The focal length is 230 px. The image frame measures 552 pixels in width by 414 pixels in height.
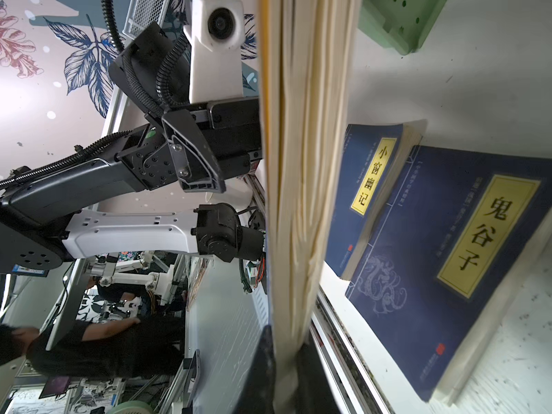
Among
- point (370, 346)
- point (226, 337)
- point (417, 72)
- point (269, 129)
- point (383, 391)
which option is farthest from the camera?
point (226, 337)

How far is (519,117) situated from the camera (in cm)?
18.4

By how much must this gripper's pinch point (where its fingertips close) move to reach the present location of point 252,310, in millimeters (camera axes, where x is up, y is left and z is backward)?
(-148, 50, -384)

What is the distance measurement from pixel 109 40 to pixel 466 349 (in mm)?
771

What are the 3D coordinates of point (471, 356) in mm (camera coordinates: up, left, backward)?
(-100, -140, -162)

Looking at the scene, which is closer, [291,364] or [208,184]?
[291,364]

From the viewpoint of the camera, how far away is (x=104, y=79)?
22.03 inches

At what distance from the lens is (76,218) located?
0.386 m

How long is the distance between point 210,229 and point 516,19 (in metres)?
0.448

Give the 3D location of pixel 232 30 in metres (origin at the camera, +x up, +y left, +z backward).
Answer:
(0.129, 0.034, -0.181)

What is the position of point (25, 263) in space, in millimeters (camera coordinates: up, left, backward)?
(-76, 364, -356)

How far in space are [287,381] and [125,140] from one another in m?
0.341

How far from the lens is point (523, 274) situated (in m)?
0.154

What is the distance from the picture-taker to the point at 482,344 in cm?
16.3

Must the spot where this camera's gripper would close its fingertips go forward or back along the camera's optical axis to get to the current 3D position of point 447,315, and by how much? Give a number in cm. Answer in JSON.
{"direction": "forward", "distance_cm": 7.9}

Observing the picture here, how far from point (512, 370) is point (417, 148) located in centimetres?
18.9

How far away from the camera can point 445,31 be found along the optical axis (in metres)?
0.264

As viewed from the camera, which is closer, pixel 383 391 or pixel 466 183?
pixel 466 183

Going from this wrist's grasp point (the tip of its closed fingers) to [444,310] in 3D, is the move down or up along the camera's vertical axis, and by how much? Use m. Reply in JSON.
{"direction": "down", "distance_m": 0.026}

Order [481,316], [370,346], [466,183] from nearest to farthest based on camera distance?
[481,316] → [466,183] → [370,346]

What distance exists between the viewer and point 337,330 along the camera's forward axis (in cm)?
29.2

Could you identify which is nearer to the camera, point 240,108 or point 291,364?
point 291,364

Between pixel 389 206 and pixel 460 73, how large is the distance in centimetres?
15.0

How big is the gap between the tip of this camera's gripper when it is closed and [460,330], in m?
0.153

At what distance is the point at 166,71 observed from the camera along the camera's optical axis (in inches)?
9.32

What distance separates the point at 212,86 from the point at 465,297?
261 millimetres

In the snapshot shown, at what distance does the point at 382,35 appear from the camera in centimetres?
28.0
